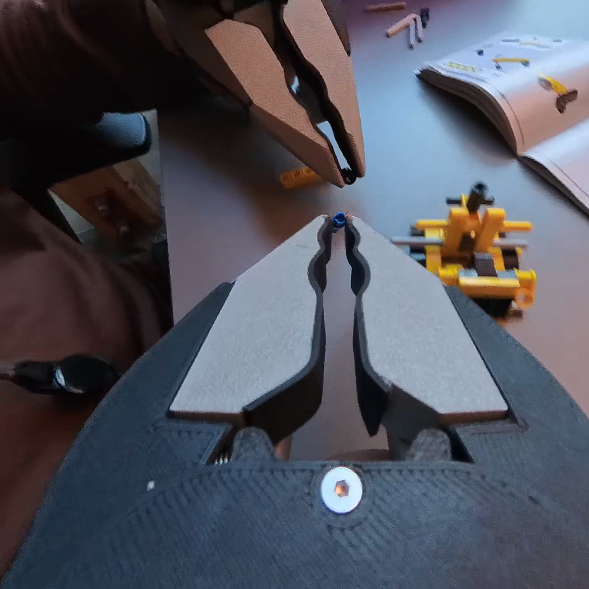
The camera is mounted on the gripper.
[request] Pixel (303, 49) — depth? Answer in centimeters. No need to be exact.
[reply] Approx. 17 cm
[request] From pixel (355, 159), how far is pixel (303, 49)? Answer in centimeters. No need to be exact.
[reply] Approx. 6 cm
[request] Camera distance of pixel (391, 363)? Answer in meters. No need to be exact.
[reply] Approx. 0.07 m
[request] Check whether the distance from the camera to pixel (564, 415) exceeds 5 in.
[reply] No
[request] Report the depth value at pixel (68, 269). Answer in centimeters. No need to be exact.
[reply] Approx. 29 cm
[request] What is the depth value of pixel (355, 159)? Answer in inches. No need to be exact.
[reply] Approx. 7 in
